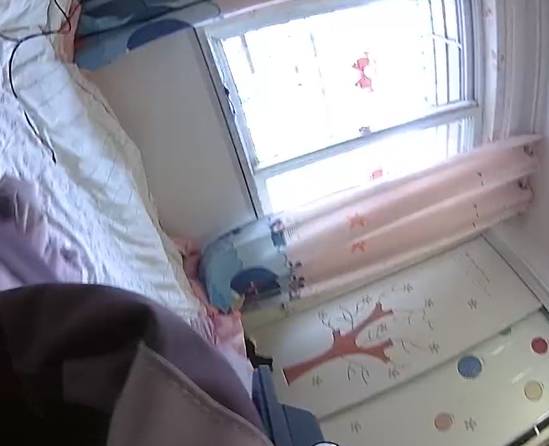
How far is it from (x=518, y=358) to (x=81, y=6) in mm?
2436

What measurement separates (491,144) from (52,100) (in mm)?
1994

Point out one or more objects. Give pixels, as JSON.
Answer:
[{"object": "thin black cable", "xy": [12, 71]}, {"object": "window", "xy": [348, 75]}]

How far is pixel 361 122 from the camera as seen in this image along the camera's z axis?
77.24 inches

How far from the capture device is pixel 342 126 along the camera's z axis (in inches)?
76.07

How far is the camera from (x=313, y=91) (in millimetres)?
1770

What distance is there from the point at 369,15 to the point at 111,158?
1.349m

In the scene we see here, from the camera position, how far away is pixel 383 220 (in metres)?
1.892

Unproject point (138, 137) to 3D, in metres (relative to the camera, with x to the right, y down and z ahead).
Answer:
(-0.478, -0.319, 1.353)

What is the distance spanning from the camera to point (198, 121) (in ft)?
4.667

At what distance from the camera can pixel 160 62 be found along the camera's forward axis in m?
1.228

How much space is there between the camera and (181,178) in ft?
5.011

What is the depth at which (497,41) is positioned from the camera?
170.2 centimetres

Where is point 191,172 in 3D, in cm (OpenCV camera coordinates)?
(-31.9, -20.3, 153.5)

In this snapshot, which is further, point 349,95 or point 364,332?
point 364,332

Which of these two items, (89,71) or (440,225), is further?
(440,225)

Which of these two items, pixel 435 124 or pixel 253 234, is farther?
pixel 435 124

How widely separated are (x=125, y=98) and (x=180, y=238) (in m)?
0.681
